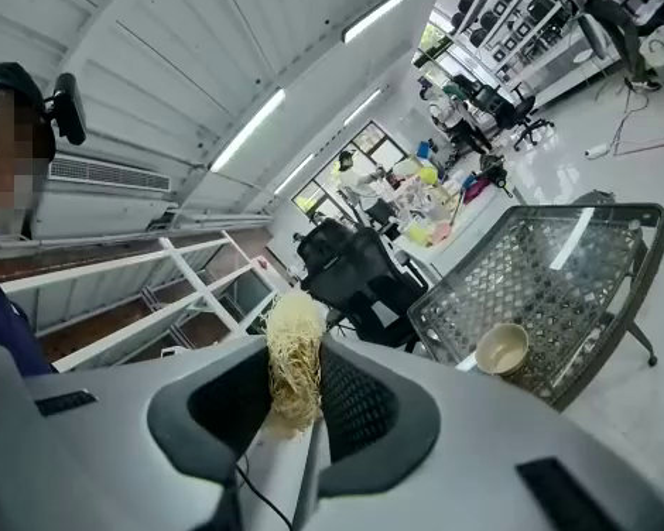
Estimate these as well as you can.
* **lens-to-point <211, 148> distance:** 208 centimeters
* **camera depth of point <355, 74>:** 296 centimeters
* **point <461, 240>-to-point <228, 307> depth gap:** 158 centimeters
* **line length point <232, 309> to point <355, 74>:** 435 centimeters
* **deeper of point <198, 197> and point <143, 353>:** point <198, 197>
